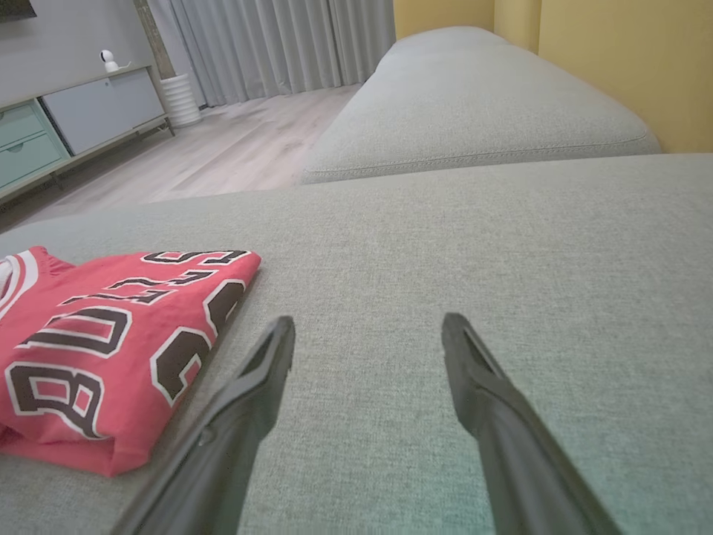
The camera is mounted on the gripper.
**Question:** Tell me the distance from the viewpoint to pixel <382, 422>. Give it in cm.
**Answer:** 15.4 centimetres

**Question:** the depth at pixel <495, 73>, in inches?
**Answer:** 32.7 inches

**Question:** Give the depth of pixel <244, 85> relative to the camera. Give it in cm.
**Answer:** 366.7 centimetres

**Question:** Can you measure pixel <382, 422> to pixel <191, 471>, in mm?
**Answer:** 106 millimetres

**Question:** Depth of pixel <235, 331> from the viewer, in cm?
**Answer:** 21.5 centimetres

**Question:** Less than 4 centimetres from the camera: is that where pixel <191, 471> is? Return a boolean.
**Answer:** False

